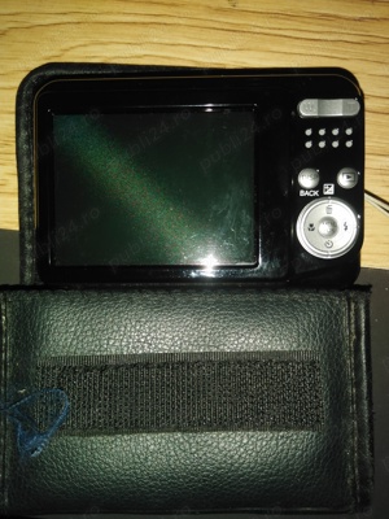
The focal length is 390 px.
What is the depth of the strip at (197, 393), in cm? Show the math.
Opposite edges: (39, 385), (322, 380)
Real size ≈ 7.8 cm
Size in pixels = √((322 - 39)² + (385 - 380)²) = 283 px
Depth = focal length · real size / size in pixels = 390 · 7.8 / 283 = 10.7 cm
